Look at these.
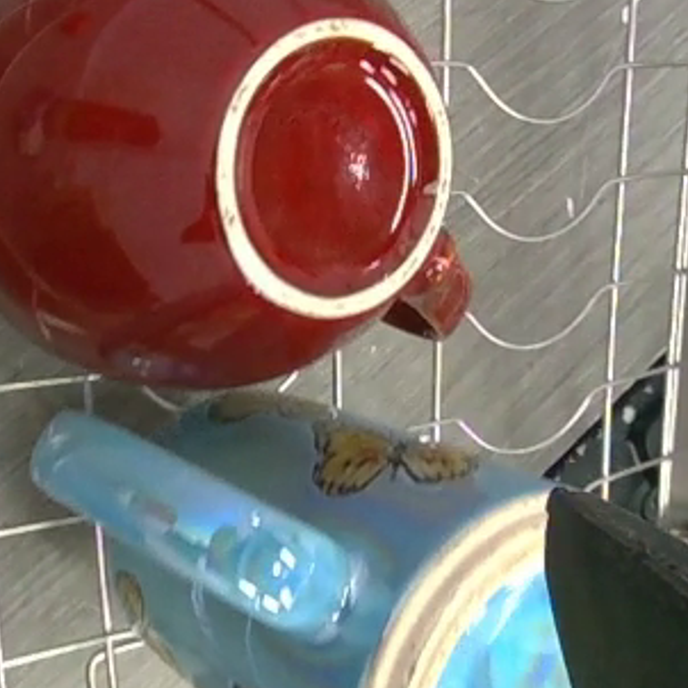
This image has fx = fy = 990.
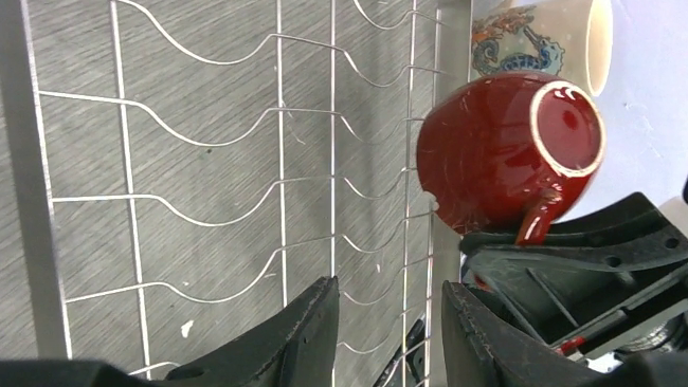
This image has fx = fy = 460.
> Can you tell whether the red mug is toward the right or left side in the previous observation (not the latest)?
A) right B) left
B
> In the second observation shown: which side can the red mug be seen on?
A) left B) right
B
